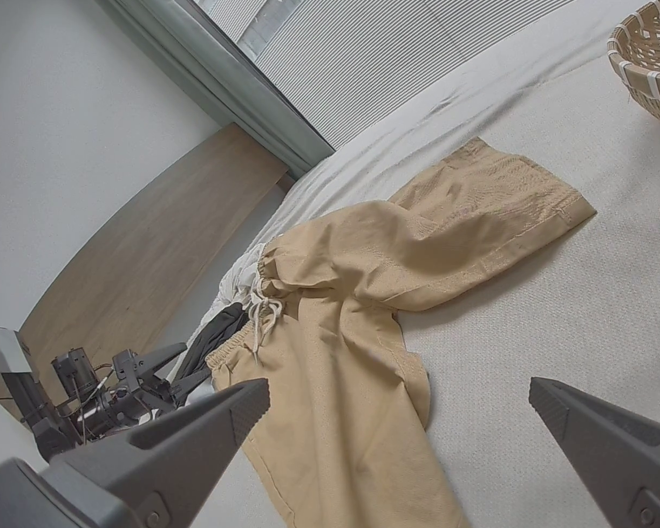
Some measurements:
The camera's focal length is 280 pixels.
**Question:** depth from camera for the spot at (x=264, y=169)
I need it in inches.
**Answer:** 54.6

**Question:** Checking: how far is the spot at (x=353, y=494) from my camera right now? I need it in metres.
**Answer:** 0.139

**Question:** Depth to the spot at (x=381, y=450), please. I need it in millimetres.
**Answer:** 150

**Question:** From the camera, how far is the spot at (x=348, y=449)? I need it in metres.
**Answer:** 0.166

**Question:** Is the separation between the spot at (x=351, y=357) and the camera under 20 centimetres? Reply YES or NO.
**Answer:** NO

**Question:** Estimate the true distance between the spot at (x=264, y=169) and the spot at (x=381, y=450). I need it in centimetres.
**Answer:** 141.5

